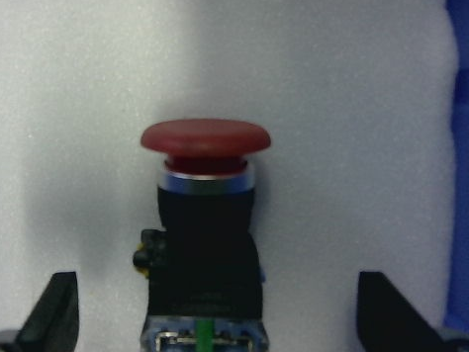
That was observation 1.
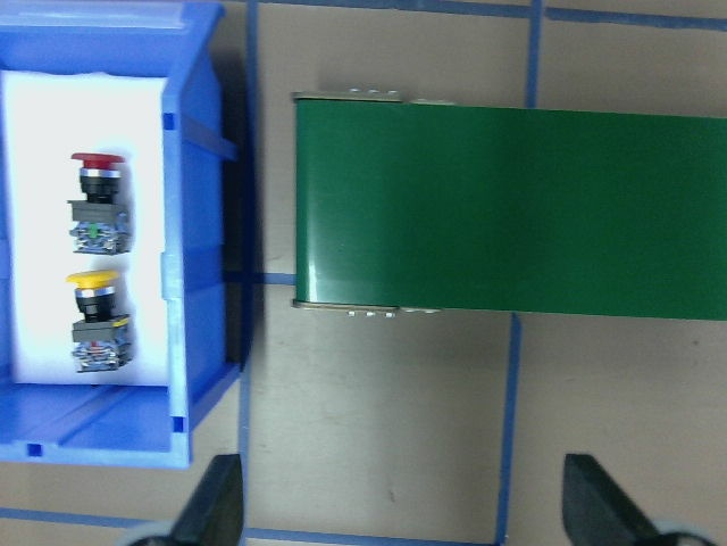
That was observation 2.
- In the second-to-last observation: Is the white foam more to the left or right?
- right
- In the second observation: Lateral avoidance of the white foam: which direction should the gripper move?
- right
